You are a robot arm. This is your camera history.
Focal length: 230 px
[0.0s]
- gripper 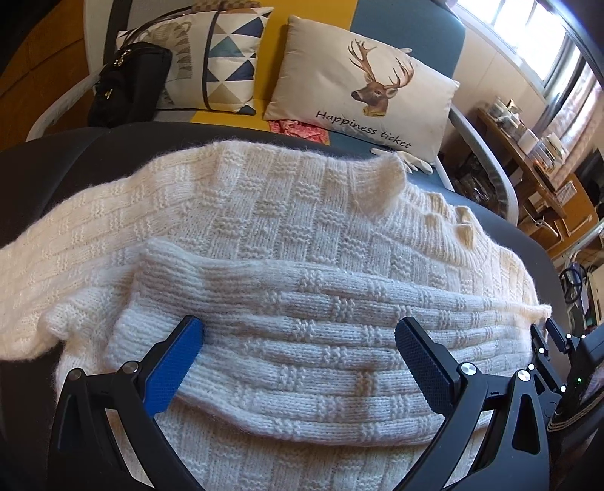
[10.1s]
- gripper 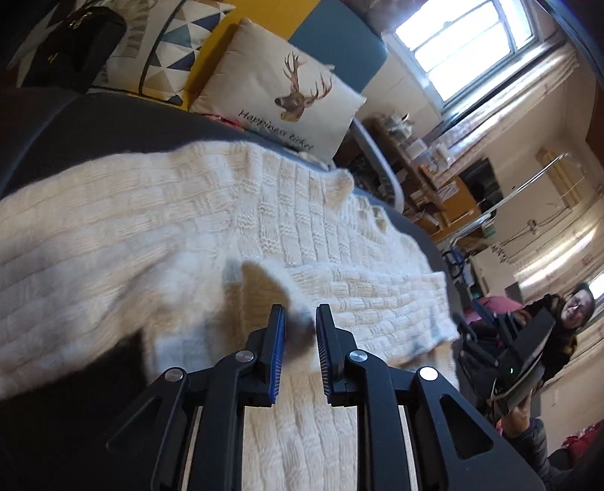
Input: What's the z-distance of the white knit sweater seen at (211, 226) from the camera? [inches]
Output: 5.5 inches
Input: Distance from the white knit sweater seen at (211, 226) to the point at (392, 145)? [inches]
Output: 44.6 inches
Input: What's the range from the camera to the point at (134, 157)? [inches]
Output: 4.6 inches
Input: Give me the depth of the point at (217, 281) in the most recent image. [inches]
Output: 4.9 inches
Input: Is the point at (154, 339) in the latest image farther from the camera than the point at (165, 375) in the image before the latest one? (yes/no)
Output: yes
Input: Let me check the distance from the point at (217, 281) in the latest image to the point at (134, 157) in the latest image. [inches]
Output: 4.0 inches
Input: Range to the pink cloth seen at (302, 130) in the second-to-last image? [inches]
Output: 19.9 inches
